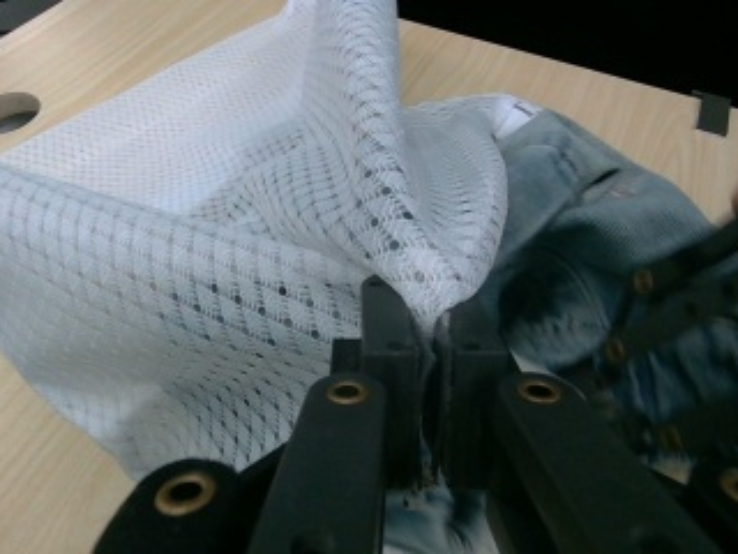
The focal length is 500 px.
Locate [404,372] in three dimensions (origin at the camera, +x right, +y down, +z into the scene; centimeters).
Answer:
(0.6, 1.5, 7.7)

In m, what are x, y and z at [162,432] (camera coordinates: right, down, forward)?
(-0.075, 0.057, 0.181)

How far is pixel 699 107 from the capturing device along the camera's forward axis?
0.383 metres

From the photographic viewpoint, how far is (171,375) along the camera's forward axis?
16.4cm

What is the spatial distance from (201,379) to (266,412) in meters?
0.023

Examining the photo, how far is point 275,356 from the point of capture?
136 mm

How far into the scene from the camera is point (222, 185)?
0.996 ft

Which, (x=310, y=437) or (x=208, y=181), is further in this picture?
(x=208, y=181)

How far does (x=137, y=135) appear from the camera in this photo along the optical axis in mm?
334

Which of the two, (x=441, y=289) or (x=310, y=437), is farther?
(x=441, y=289)

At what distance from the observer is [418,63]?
40.6cm

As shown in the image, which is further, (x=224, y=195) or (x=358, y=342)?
(x=224, y=195)

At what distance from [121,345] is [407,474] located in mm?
120

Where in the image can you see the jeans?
[596, 218]

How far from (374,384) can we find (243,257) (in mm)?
61

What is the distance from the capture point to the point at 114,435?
0.191 m

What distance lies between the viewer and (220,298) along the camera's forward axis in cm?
12.5

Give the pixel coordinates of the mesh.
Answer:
(169, 266)

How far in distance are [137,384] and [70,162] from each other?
211mm
